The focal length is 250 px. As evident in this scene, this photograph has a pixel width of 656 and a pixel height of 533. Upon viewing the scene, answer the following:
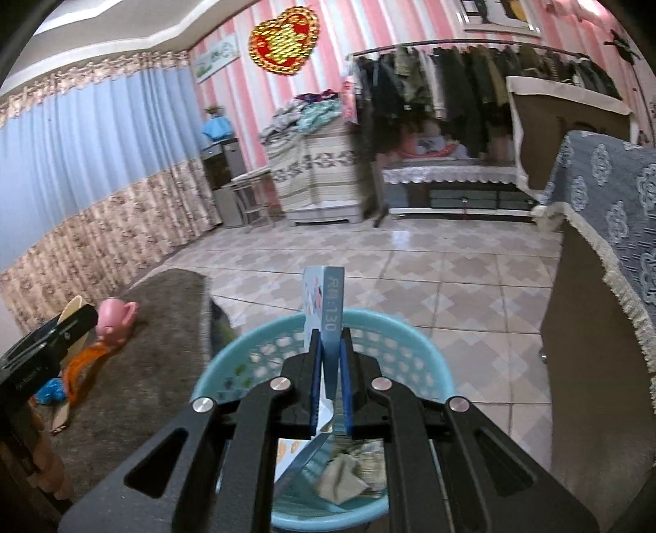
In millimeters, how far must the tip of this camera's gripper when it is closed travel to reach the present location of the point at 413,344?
147

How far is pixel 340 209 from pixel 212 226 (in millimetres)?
1780

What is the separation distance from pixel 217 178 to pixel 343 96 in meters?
1.800

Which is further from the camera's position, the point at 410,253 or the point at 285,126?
the point at 285,126

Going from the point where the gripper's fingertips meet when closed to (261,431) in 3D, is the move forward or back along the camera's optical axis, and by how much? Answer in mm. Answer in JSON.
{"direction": "back", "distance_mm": 77}

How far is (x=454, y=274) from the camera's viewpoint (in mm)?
1113

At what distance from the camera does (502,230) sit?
1373 millimetres

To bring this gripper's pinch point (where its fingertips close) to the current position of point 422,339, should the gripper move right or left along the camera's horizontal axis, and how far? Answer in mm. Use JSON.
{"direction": "right", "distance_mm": 90}

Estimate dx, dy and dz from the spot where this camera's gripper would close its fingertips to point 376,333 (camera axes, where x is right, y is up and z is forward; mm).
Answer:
(54, -38, 152)

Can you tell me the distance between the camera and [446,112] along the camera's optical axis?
119.2 centimetres

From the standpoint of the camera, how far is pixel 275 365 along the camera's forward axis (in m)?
0.304

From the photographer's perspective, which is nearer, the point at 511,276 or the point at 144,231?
the point at 511,276

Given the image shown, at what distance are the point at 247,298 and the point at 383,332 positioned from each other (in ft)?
3.950

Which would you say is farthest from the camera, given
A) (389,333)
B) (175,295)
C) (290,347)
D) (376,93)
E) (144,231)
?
(144,231)

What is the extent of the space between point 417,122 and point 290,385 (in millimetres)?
2107

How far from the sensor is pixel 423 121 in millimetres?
1637

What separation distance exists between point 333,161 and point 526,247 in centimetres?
144.9

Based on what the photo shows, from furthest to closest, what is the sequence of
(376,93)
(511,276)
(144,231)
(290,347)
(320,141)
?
(144,231), (320,141), (376,93), (511,276), (290,347)

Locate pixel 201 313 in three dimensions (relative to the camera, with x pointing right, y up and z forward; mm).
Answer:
(-237, -82, 423)

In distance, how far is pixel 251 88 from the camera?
2.085 metres

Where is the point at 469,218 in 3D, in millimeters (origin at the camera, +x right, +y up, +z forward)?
(1016, 370, 1597)

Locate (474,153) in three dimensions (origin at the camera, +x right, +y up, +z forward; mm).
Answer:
(936, 744, 1298)

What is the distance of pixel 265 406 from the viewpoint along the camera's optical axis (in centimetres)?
6.2

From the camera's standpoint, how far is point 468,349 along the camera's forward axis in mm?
737

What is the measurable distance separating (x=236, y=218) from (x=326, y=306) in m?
2.879

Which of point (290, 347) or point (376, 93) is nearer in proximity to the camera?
point (290, 347)

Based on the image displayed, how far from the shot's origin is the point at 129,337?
32.1 centimetres
